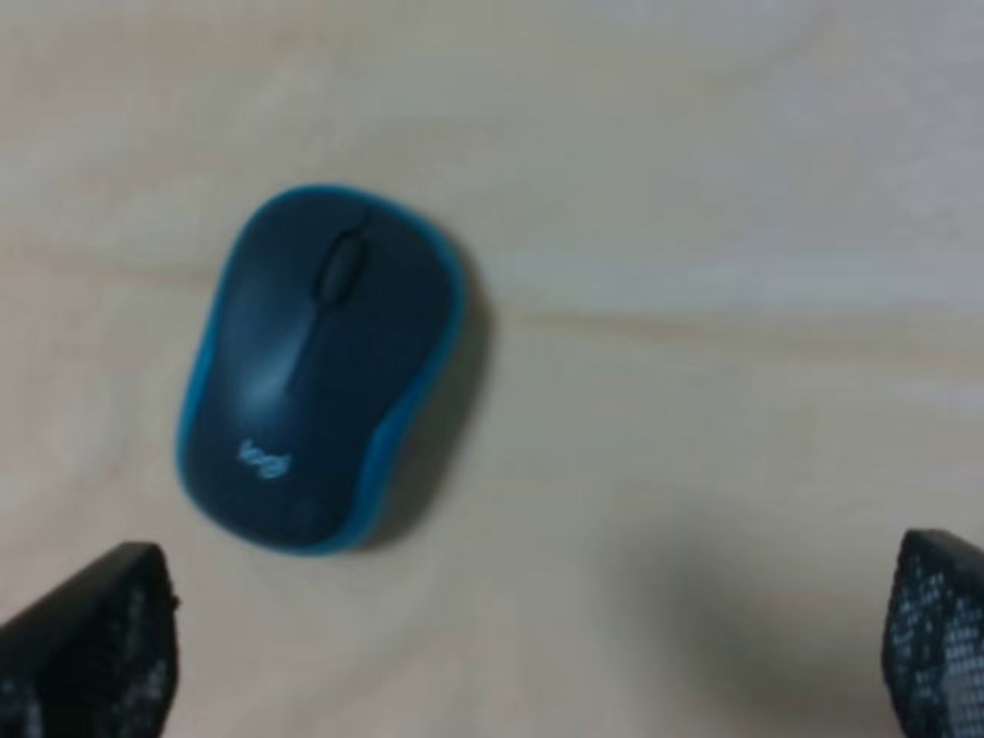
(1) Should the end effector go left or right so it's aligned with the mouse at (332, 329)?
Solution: left
